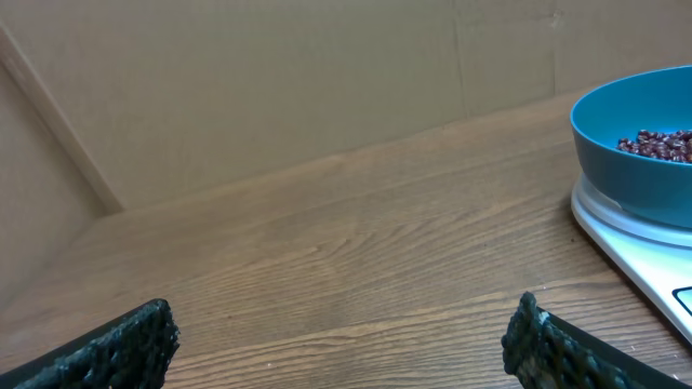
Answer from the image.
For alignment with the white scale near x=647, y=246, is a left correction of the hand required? No
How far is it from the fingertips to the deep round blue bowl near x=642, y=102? Approximately 36.8 cm
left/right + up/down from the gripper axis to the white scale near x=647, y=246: 22.2 cm right and 7.5 cm down
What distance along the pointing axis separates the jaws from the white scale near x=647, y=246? Approximately 14.4 cm
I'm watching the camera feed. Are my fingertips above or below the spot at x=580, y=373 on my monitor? Above
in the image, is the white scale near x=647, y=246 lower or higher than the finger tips Higher
